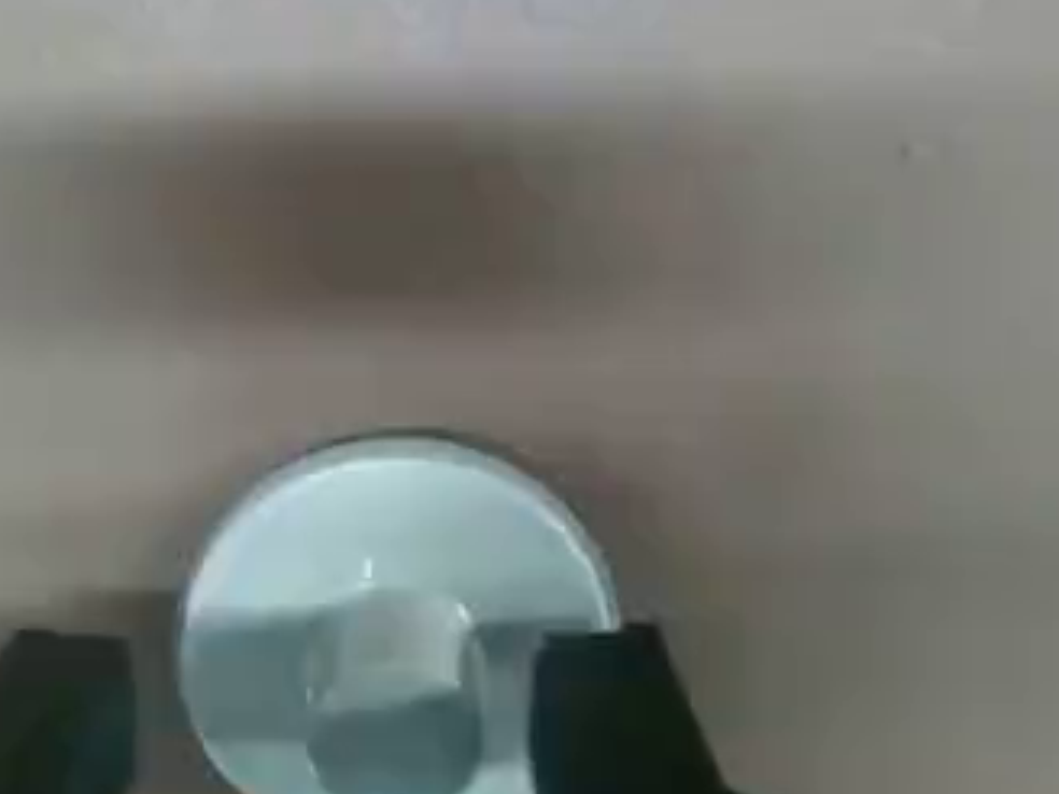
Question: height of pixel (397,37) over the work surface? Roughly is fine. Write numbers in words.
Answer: Zero millimetres.

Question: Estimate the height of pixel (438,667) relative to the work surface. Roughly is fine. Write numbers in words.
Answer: Nineteen millimetres.

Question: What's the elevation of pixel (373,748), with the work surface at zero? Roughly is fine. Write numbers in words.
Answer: Twenty-two millimetres.

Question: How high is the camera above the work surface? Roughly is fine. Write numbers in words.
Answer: One hundred sixty-six millimetres.

